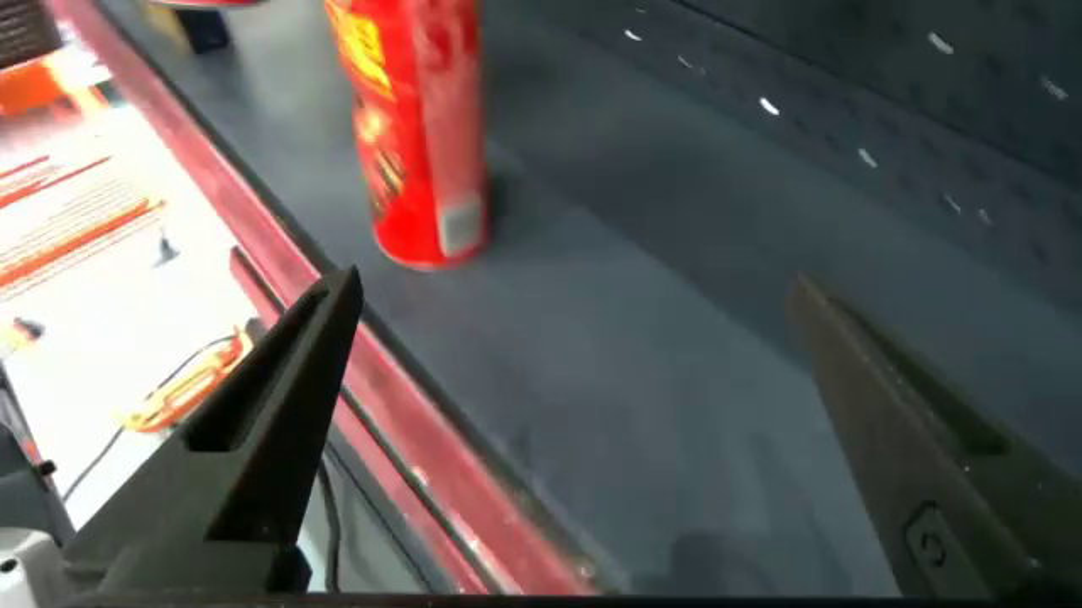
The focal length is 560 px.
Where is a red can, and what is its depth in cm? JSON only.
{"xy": [408, 39], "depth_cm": 21.3}
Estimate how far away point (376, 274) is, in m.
0.310
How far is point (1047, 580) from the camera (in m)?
0.063
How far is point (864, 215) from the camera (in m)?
0.355
